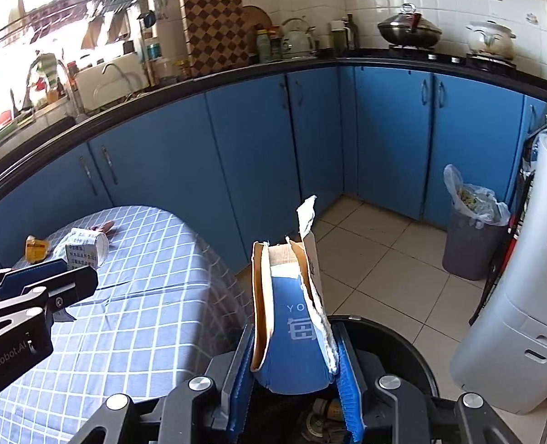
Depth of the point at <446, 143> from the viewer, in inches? 38.4 inches
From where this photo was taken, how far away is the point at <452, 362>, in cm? 65.8 centimetres
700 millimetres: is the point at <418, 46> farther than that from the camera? Yep
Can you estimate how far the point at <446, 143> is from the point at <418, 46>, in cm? 54.5 centimetres
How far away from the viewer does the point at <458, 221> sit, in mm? 867 millimetres
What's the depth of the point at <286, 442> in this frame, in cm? 36.1 centimetres
